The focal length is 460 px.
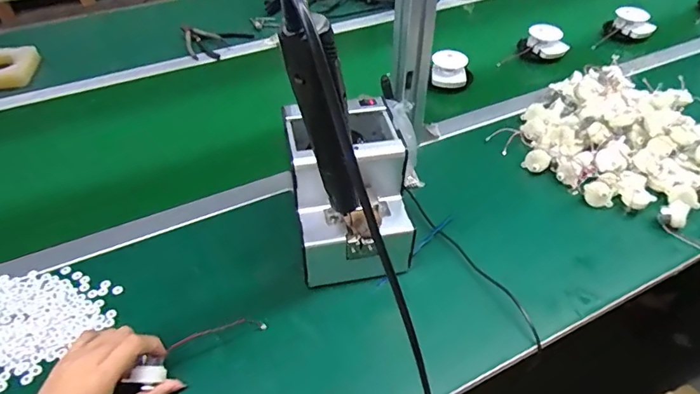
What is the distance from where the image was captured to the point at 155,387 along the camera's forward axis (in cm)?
44.0

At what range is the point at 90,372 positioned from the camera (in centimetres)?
40.2

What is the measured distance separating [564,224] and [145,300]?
546mm

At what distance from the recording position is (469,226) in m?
0.62

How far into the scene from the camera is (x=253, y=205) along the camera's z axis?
644mm

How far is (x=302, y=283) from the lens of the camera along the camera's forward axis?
550mm

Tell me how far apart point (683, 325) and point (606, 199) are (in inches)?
35.92

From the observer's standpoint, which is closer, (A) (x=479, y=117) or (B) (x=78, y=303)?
(B) (x=78, y=303)

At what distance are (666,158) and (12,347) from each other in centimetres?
85.3

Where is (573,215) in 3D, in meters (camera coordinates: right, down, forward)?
(0.310, 0.025, 0.637)

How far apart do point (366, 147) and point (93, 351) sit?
12.88 inches

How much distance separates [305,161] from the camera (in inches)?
19.24

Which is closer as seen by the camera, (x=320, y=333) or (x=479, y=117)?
(x=320, y=333)

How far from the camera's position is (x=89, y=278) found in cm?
55.0

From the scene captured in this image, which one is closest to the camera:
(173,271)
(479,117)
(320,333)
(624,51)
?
(320,333)

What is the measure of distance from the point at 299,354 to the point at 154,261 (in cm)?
22.4

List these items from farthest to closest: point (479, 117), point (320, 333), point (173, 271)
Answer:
point (479, 117)
point (173, 271)
point (320, 333)

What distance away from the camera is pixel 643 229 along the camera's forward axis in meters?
0.61

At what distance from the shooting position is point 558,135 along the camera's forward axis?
0.68 m

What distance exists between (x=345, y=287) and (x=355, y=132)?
0.621ft

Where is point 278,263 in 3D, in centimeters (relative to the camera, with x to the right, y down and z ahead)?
(-8.9, 8.3, 57.2)

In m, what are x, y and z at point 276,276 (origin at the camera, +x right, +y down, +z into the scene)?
(-0.089, 0.097, 0.559)

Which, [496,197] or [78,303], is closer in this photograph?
[78,303]
